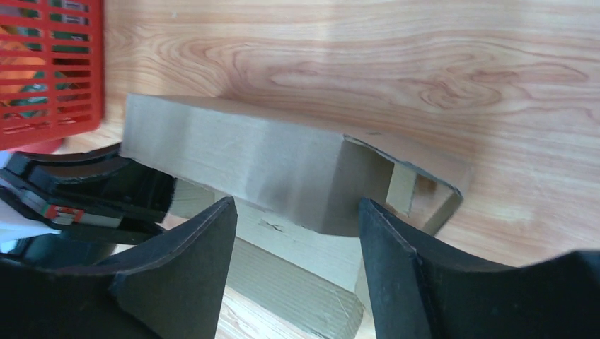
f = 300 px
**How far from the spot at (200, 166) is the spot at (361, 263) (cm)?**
15.3 cm

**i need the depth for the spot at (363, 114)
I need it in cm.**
22.5 cm

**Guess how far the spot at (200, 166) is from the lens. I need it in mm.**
189 mm

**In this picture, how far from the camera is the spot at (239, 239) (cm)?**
32.6 cm

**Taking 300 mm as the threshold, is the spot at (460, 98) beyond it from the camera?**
no

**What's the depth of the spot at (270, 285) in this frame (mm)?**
315 mm

